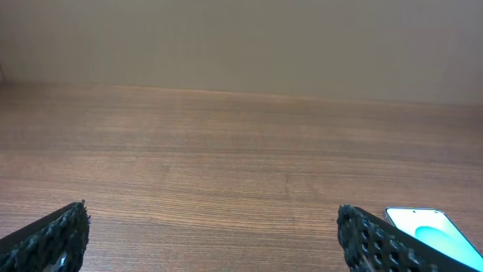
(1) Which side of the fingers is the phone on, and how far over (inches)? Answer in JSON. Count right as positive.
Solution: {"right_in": 9.2}
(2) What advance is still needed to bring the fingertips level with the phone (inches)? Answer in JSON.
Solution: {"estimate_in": 6.0}
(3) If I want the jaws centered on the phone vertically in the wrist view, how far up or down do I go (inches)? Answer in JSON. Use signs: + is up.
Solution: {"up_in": -6.4}
